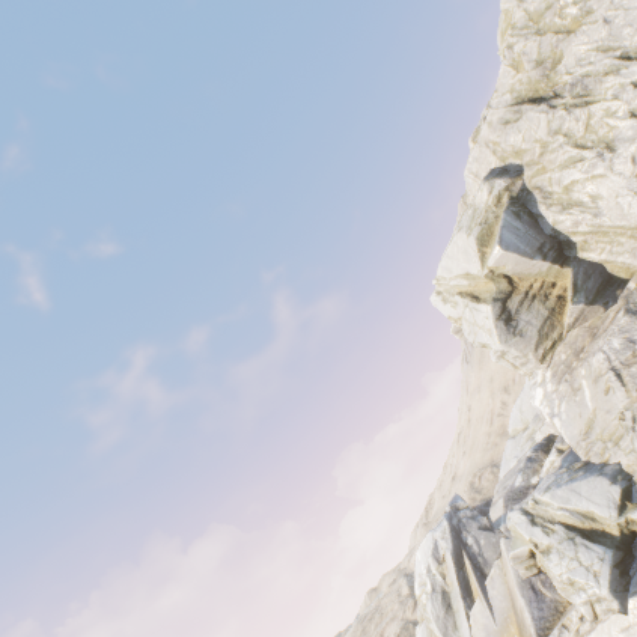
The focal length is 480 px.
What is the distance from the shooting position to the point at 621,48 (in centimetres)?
1792

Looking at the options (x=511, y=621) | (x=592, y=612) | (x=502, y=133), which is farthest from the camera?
(x=502, y=133)

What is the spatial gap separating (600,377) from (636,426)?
306 centimetres

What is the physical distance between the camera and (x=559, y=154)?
809 inches

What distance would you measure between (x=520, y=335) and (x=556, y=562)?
1114cm

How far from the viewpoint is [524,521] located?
1775 centimetres

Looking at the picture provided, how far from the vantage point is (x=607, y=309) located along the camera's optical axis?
67.5 ft

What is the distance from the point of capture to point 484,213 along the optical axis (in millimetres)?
23863

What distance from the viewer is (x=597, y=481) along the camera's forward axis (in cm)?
1612

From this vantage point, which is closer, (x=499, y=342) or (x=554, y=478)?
(x=554, y=478)

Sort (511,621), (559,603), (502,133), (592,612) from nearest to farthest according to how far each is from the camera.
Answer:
(592,612), (559,603), (511,621), (502,133)

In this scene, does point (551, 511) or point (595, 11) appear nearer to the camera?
point (551, 511)

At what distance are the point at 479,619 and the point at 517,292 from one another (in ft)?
50.5

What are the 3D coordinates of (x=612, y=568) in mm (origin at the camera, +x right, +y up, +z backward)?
(9565, -8155, -14184)

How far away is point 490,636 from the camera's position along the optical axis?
18431mm

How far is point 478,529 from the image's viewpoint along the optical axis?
2197 cm

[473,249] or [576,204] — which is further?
[473,249]

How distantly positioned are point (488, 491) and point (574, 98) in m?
30.1

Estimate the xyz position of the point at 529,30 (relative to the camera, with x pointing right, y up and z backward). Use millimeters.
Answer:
(9007, 11922, -21498)

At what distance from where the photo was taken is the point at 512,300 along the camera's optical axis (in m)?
23.8

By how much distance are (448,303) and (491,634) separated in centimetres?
1747

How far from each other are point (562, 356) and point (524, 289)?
3.70 meters

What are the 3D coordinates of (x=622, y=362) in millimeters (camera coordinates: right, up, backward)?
(11854, -1780, -17916)
